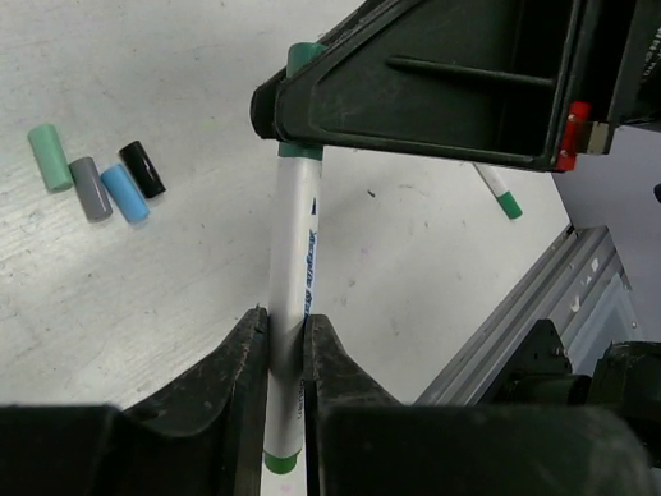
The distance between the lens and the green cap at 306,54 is 5 in.
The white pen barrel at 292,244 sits 6 in from the camera.
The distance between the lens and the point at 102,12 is 11 in.
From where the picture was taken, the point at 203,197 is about 12 in away.
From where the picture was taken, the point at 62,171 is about 9 in away.
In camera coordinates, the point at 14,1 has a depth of 10 in.
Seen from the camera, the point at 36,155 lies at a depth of 9 in.
